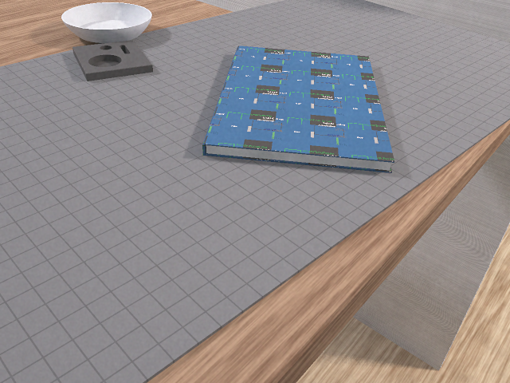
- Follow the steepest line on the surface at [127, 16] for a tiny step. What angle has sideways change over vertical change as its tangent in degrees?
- 41 degrees.
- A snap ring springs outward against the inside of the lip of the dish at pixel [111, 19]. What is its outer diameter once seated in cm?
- 10.2 centimetres.
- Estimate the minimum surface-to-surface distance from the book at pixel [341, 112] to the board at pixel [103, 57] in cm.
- 8.0 centimetres.
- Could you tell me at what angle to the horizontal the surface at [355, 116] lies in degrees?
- 0 degrees.
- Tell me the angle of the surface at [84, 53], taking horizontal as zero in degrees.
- 0 degrees.
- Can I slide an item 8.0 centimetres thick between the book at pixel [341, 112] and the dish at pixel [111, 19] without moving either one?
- Yes.
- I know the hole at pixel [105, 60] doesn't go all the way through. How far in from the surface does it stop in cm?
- 0.7 centimetres.
